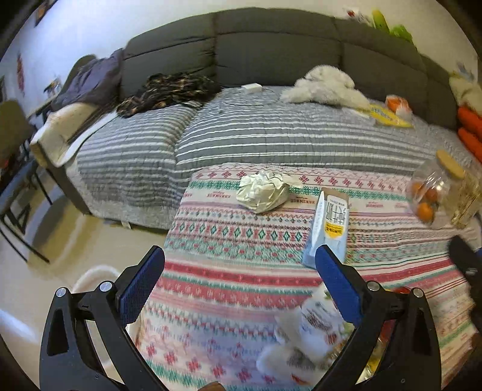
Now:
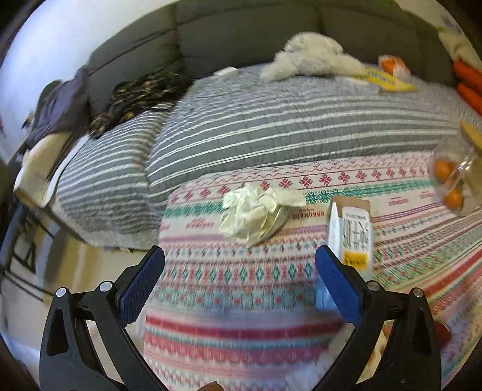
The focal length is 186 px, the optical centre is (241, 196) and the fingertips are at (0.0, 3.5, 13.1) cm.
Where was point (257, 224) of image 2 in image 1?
[266, 195]
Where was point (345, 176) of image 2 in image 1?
[334, 180]
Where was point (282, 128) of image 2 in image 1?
[292, 139]
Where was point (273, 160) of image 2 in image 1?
[282, 161]
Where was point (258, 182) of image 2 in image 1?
[269, 172]
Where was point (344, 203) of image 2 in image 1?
[329, 193]
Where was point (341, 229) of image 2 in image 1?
[325, 208]
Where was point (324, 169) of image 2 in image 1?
[319, 173]
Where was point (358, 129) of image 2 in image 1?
[351, 149]
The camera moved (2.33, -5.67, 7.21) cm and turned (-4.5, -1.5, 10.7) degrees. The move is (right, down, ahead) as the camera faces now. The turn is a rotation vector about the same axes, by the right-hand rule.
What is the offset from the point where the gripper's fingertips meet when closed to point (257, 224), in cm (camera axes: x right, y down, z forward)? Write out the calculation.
In image 1: (266, 195)
Lens distortion: small
With the camera's turn undone = (266, 195) rotated by (4.5, 1.5, -10.7) degrees = (269, 175)
Shift in y = 175 - 224 = -49 px
Pixels from centre = 175 - 196 = -21 px
Depth = (focal length * move down - pixels from centre * move ahead) / shift = (186 * (-5.67) - (-21) * 7.21) / (-49) = (-1054.62 - (-151.41)) / (-49) = -903.21 / (-49) = 18.4 cm
Right of the camera = (x - centre x) * depth / focal length = (257 - 241) * 18.4 / 186 = 1.6 cm
Down from the camera = (y - centre y) * depth / focal length = (224 - 196) * 18.4 / 186 = 2.8 cm
Offset = (right, down, depth) - fingertips = (1.6, 2.8, 18.4) - (0.0, 3.5, 13.1) = (1.6, -0.7, 5.3) cm
Would closing now pinch that exact spot? no
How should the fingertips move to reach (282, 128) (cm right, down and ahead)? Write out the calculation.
In image 1: (292, 139)
Lens distortion: too large to triangulate
Depth ≈ 26.6 cm
Right of the camera ≈ 6.3 cm
Down from the camera ≈ -10.4 cm
Offset = (right, down, depth) - fingertips = (6.3, -10.4, 26.6) - (0.0, 3.5, 13.1) = (6.3, -13.9, 13.5) cm
Would closing now pinch that exact spot? no
